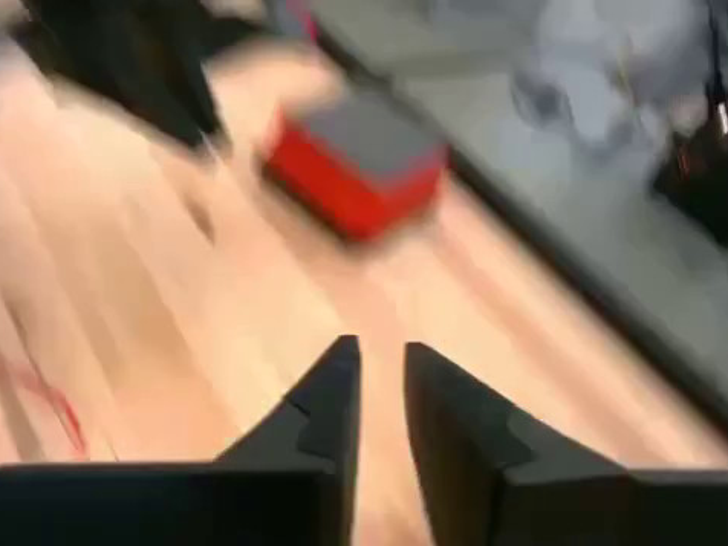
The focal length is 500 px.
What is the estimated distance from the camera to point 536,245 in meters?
0.40

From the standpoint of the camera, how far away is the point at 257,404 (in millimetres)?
255

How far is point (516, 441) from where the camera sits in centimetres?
6.5

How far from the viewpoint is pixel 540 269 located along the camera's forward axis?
15.80 inches

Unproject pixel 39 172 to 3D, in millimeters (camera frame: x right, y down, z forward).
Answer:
(-212, -66, 310)

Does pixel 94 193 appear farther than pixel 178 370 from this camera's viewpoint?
Yes

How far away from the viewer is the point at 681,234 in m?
2.06

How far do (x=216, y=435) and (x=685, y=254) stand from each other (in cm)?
218.0

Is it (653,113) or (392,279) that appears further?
(653,113)

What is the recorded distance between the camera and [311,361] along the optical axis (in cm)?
28.2

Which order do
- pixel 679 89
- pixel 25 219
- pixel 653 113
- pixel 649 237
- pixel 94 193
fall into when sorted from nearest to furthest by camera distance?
pixel 25 219 → pixel 94 193 → pixel 649 237 → pixel 679 89 → pixel 653 113

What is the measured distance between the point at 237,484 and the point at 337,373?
5.0 centimetres

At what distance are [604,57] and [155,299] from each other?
12.191ft

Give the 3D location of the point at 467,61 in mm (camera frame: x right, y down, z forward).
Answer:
(532, -1093, 2591)

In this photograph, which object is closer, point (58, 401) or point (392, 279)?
point (58, 401)

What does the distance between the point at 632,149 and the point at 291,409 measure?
9.197ft

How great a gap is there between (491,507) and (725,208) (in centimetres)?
247.4

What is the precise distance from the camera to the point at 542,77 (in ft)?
9.00

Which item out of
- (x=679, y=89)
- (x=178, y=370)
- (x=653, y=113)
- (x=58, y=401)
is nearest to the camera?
(x=58, y=401)

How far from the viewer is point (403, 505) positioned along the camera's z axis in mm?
244

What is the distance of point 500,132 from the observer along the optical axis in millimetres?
2196

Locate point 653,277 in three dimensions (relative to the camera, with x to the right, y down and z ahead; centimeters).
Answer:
(102.7, 1.7, 180.6)

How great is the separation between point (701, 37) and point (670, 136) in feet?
2.16
